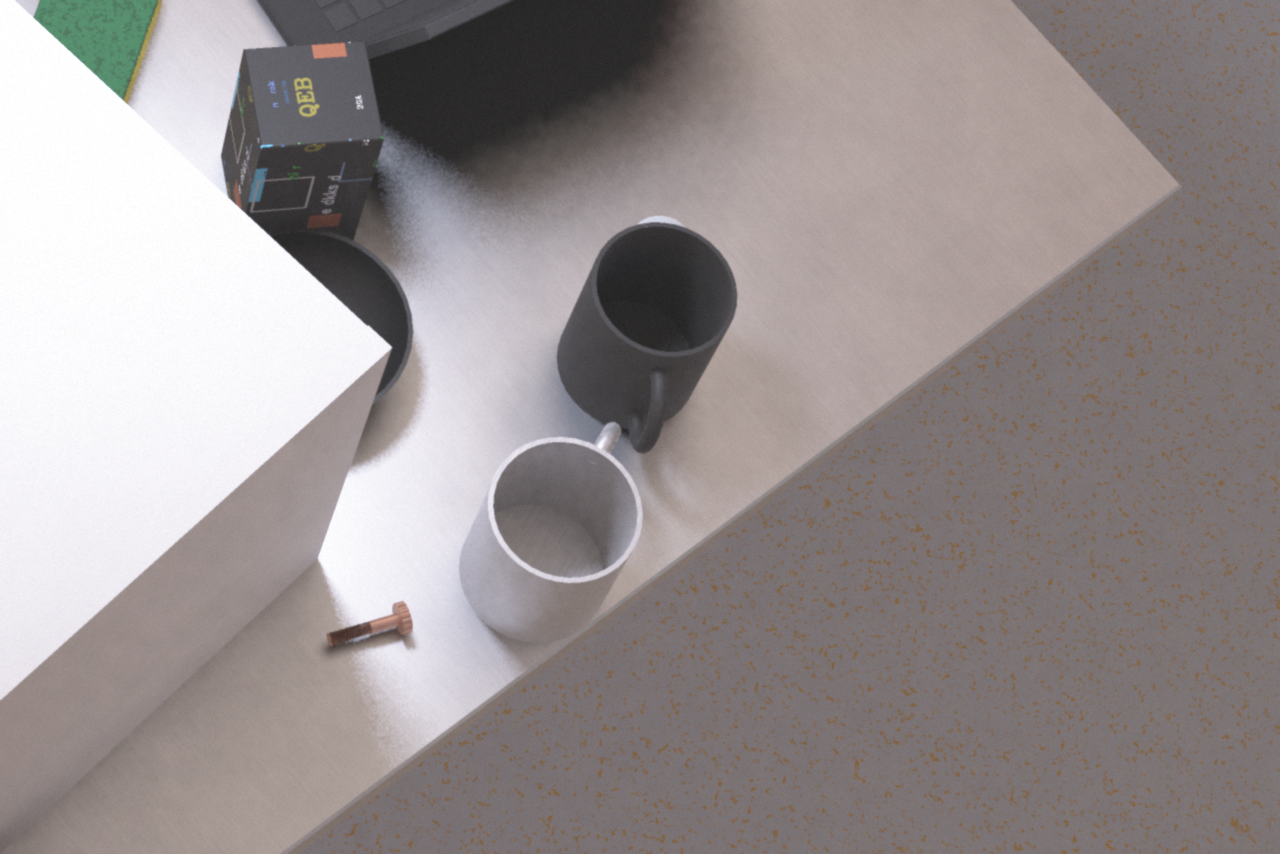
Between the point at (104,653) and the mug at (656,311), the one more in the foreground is the point at (104,653).
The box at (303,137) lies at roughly 1.89 meters from the camera.
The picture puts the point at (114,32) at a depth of 1.99 meters.
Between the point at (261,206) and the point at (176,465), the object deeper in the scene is the point at (261,206).
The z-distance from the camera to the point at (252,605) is 1.87 meters.
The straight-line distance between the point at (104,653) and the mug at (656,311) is 0.51 meters.
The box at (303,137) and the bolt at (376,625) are 0.29 meters apart.
